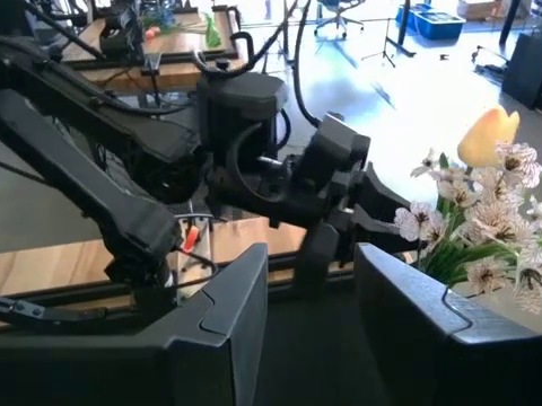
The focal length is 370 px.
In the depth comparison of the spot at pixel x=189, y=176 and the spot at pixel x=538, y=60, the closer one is the spot at pixel x=189, y=176.
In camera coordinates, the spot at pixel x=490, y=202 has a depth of 24 centimeters.
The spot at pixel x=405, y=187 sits 217 centimeters from the camera.
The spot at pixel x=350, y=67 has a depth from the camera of 397 centimeters.
